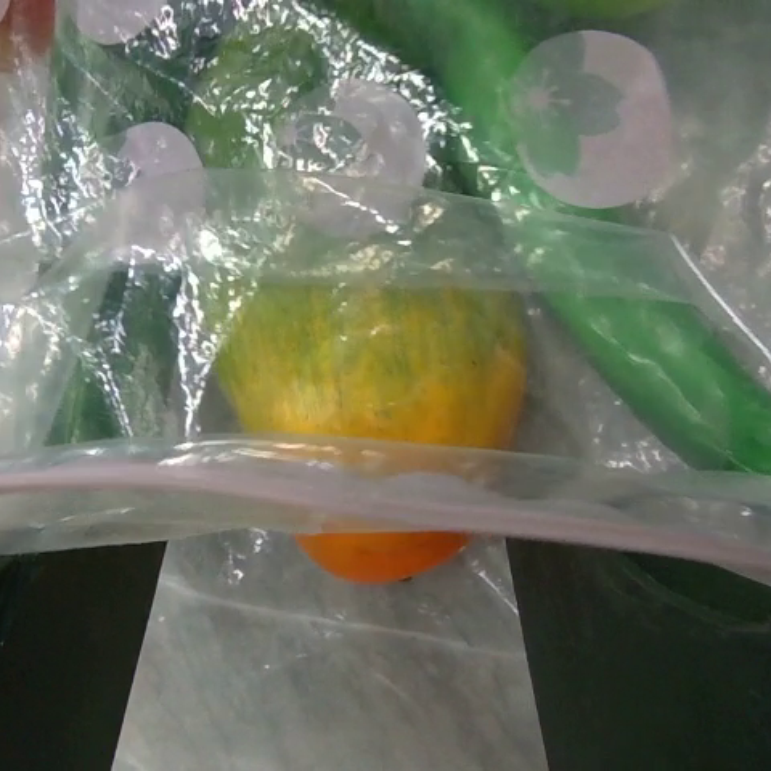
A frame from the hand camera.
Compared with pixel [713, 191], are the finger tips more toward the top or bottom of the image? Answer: Bottom
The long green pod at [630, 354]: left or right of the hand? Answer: Right
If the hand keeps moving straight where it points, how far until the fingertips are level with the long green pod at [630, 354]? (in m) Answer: Approximately 0.019 m
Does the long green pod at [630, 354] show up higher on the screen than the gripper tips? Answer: Yes
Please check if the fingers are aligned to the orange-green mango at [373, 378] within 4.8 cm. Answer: Yes
